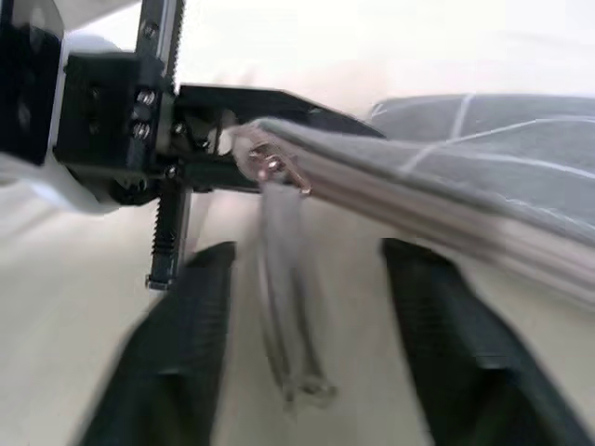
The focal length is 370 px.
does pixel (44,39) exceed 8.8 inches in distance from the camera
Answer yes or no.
No.
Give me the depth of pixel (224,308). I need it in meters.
0.077 meters or so.
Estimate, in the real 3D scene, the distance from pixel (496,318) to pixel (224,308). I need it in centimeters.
About 5.2 centimeters, straight-line.
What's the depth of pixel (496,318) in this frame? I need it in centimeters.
That's 6.6 centimeters.
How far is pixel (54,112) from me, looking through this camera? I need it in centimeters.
It's roughly 10.6 centimeters from the lens.
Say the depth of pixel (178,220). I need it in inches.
About 5.4 inches.
